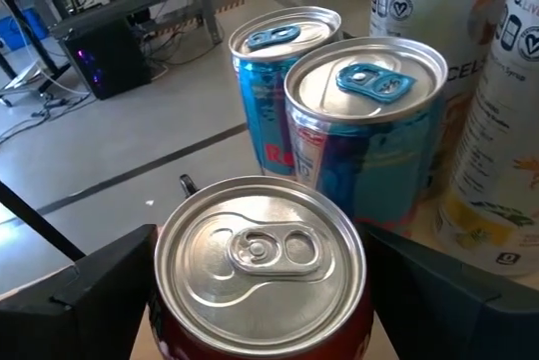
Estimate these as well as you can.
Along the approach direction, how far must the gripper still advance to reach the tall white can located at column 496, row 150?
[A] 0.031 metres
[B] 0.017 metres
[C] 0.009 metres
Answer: A
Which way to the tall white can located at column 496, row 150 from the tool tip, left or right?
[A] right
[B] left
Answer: A
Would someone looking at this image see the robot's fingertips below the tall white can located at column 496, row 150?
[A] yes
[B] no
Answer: A
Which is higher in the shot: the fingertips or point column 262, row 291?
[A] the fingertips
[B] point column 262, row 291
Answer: A
